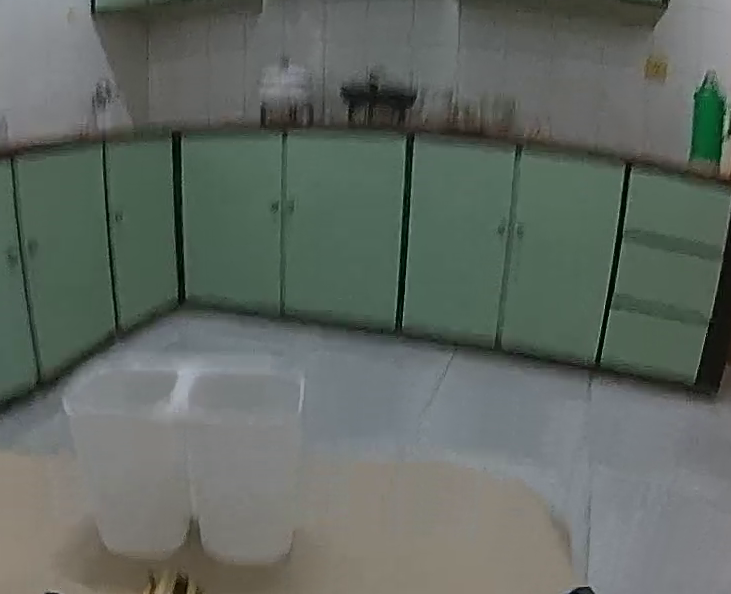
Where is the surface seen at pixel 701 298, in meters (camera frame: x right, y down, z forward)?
(1.142, -0.045, 1.875)

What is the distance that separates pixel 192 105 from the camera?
9.515 ft

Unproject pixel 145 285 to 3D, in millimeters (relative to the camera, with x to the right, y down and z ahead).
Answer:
(-844, -64, 2276)

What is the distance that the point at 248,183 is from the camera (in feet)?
7.612

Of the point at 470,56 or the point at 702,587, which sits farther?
the point at 470,56

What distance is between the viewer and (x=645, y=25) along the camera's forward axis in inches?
84.20

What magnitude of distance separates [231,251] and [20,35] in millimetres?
1307

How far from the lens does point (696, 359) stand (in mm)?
1927

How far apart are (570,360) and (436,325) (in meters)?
0.502

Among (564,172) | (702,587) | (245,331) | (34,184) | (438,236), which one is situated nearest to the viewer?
(702,587)

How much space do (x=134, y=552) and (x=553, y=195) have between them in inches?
72.62

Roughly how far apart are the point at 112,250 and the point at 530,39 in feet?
6.056

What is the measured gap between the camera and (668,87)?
2217 mm

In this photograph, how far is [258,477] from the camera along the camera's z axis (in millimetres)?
366

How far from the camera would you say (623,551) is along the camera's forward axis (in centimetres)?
116.1

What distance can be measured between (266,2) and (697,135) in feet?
6.357

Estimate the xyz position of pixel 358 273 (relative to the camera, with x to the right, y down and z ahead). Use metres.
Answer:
(-0.025, -0.087, 2.277)

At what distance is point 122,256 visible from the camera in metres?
2.112

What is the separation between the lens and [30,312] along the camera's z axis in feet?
5.503

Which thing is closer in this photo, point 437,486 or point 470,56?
point 437,486

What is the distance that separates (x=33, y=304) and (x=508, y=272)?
1553 millimetres

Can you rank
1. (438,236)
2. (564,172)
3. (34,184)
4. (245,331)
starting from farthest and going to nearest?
(245,331)
(438,236)
(564,172)
(34,184)

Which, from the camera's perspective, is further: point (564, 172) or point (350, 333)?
point (350, 333)
